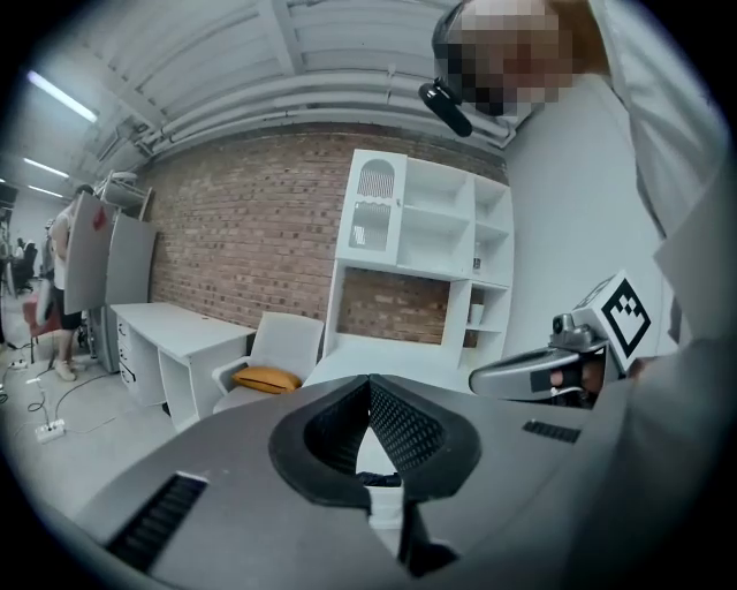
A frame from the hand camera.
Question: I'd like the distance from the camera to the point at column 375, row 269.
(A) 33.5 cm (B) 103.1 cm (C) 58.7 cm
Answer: B

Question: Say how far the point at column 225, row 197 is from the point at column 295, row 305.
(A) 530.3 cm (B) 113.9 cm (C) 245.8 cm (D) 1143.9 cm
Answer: B

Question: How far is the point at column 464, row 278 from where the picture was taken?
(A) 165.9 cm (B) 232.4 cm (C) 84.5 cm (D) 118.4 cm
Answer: C

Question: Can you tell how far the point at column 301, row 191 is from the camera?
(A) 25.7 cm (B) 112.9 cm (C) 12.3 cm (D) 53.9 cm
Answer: B

